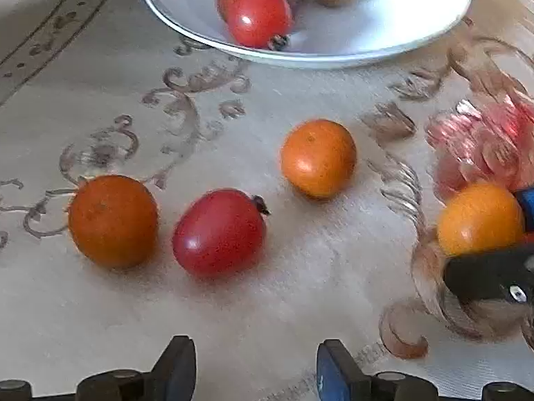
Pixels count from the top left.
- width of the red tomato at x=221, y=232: 0.030 metres
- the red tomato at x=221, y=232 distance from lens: 0.178 metres
